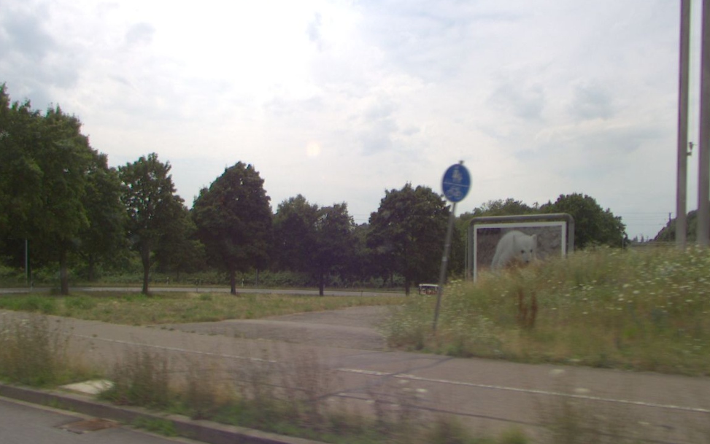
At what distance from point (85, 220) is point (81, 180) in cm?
244

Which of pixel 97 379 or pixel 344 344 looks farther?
pixel 344 344

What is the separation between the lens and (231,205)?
2462 inches

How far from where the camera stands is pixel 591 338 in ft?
29.8

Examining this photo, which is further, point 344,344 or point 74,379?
point 344,344

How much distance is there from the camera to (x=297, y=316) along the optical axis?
15447 mm

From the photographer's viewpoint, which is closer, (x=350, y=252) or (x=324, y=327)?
(x=324, y=327)

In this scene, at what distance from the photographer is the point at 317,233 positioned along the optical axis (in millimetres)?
66590

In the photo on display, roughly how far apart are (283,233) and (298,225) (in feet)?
13.7

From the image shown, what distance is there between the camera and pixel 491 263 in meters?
46.9

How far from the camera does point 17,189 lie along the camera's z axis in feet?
124

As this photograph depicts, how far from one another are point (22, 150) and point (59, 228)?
7303mm

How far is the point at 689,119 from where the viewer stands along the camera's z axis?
61.4ft

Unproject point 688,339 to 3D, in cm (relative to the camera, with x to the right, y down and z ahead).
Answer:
(487, 165, 887)

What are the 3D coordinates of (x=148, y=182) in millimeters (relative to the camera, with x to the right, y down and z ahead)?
(-19046, -3448, 55353)

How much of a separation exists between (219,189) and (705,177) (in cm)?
5338

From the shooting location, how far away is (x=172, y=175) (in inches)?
2233

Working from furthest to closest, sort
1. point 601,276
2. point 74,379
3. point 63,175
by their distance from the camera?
point 63,175 > point 601,276 > point 74,379

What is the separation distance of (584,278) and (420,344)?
6.85 m

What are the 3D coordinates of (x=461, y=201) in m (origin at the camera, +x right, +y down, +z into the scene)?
(1.68, -0.29, 9.64)

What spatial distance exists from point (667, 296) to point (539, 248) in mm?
33440

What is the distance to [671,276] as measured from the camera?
44.3ft

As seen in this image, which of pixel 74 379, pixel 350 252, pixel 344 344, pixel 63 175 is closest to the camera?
pixel 74 379
